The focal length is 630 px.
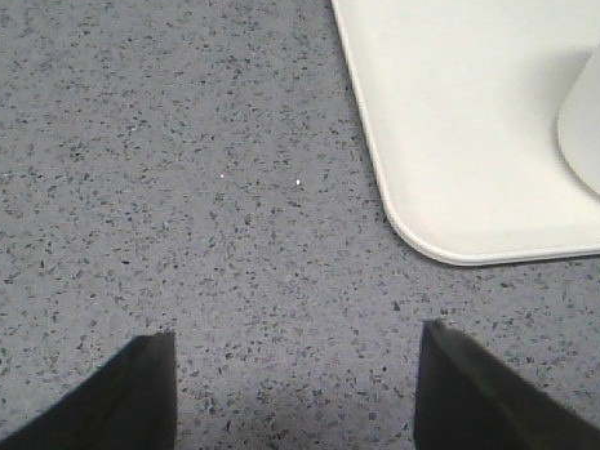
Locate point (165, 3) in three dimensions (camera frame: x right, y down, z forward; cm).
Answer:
(-7.5, -12.4, 35.5)

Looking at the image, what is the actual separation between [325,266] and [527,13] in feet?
0.69

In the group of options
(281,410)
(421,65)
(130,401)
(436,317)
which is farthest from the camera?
(421,65)

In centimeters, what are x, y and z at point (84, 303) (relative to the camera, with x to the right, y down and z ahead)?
(-8.7, 3.2, 25.6)

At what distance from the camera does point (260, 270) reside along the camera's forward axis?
271mm

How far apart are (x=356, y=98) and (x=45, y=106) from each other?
0.496 ft

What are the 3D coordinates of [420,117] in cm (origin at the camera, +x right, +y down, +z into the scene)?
(6.1, -5.5, 32.4)

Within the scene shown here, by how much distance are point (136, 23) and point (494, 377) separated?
1.004ft

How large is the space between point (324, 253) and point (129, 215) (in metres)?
0.09

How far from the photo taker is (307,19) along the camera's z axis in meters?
0.36

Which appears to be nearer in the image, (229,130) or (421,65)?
(229,130)

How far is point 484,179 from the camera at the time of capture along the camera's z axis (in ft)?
1.00

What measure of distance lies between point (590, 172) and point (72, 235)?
0.24 m

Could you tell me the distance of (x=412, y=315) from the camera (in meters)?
0.27

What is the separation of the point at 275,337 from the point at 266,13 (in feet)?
0.64

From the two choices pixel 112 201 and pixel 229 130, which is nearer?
pixel 112 201

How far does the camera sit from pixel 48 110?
1.008 feet

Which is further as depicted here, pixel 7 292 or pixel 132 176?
pixel 132 176

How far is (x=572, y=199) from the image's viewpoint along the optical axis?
0.998 feet

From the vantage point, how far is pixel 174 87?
323 mm

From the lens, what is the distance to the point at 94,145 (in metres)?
0.30

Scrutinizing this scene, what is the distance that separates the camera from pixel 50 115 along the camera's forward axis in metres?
0.31

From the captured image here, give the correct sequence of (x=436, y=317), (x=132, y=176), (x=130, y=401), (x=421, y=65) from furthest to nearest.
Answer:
(x=421, y=65)
(x=132, y=176)
(x=436, y=317)
(x=130, y=401)
